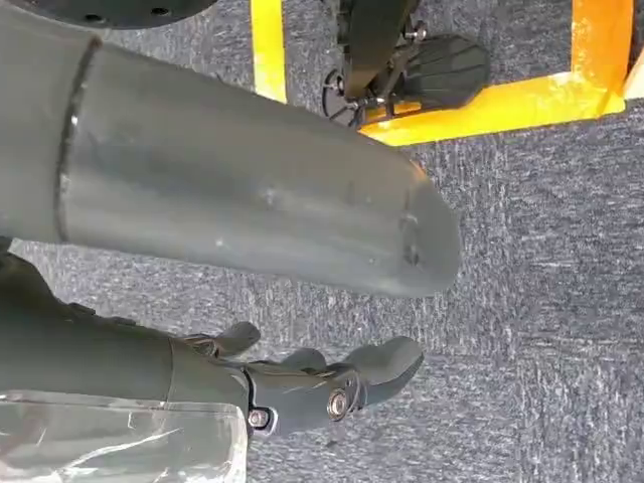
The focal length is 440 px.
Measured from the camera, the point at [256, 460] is 726 mm away.
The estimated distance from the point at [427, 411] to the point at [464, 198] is 290 mm.
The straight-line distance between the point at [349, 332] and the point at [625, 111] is 426 mm.
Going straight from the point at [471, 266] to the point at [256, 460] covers 484 mm.
